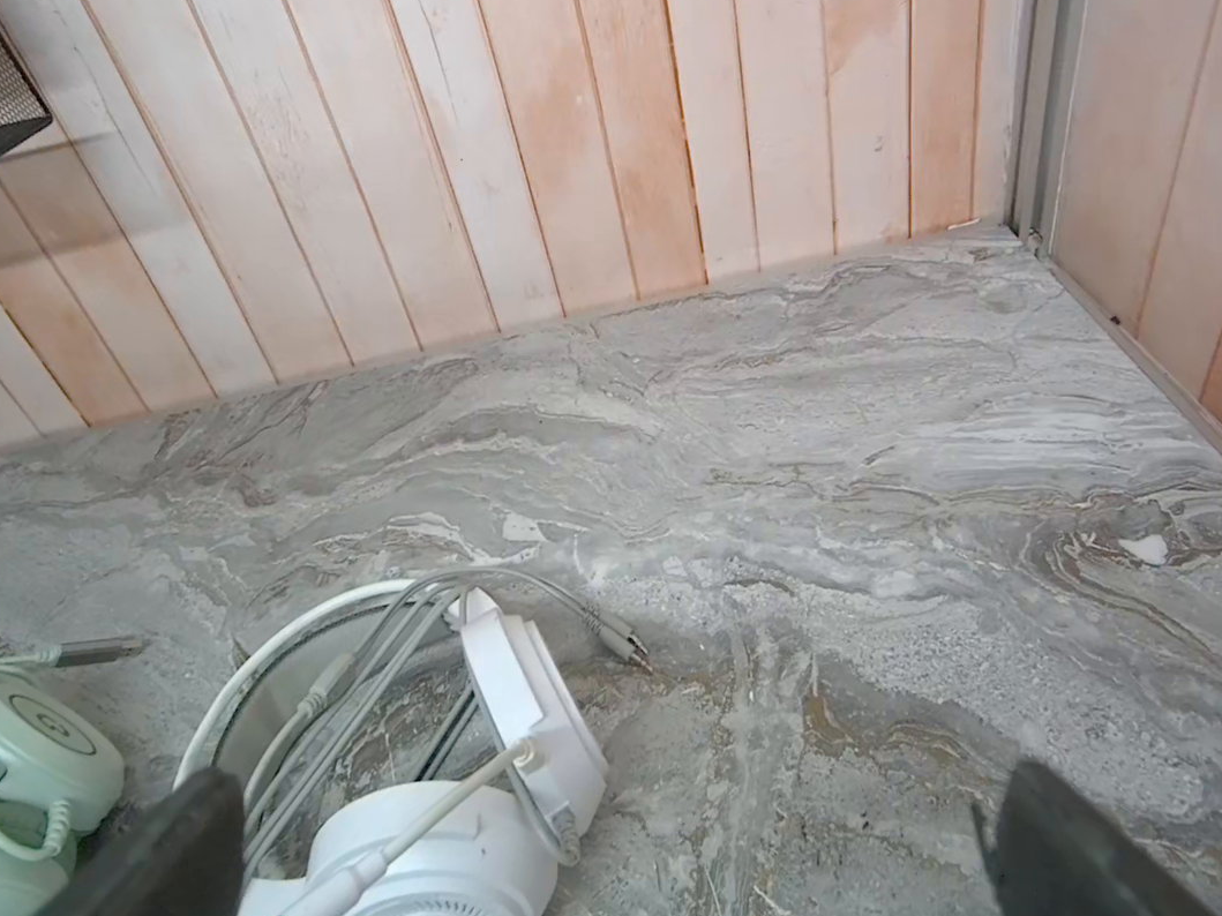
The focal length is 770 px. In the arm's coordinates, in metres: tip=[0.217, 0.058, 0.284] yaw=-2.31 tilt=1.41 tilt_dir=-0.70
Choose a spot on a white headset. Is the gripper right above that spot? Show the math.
White headset: pixel (436, 896)
Going straight down, the gripper lands: below the image
Error right in the image ≈ -0.113 m
Error up in the image ≈ 0.075 m
Image right, in the arm's axes = (cos(yaw), sin(yaw)) = (cos(-2.31), sin(-2.31)) = (-0.674, -0.739)
Image up, in the arm's axes = (-sin(yaw), cos(yaw)) = (0.739, -0.674)
Move = error right × image right + error up × image up = -0.113 × (-0.674, -0.739) + 0.075 × (0.739, -0.674) = (0.132, 0.033) m
Goal = tip + move = (0.217, 0.058) + (0.132, 0.033) = (0.349, 0.091) m
Distance to move = √(0.132² + 0.033²) = 0.136 m
Lined up (within 0.02 m)? 0.136 ≥ 0.02, so no
